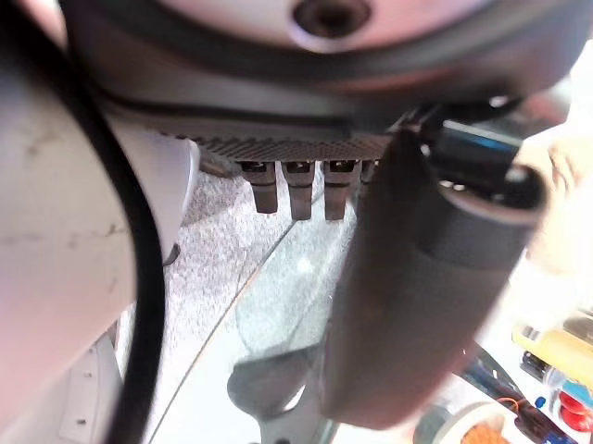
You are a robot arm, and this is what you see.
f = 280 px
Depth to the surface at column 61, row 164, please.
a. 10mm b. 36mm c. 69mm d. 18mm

c

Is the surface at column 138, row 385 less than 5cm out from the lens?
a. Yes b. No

b

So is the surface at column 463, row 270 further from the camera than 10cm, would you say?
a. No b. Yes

a

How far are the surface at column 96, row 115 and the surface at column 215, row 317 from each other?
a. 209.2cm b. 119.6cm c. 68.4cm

c

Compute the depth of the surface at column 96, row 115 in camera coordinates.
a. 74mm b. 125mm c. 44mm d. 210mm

a

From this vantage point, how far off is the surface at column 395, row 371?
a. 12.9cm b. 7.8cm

b

